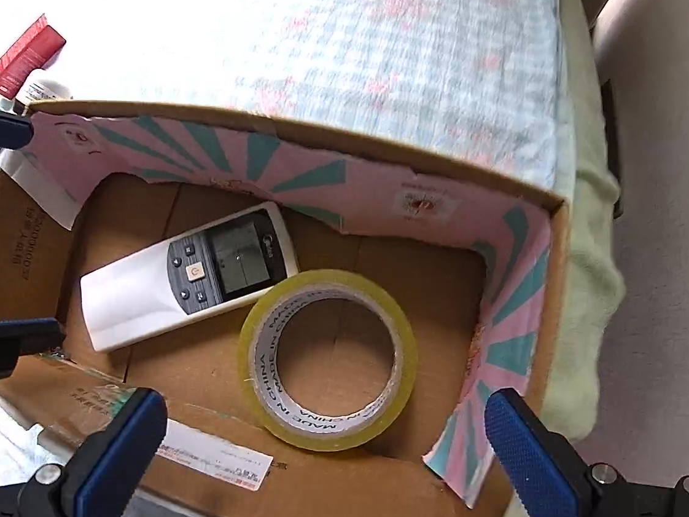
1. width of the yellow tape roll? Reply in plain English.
95 mm, roughly.
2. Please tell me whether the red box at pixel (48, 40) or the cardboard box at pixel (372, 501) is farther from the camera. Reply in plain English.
The red box, by depth.
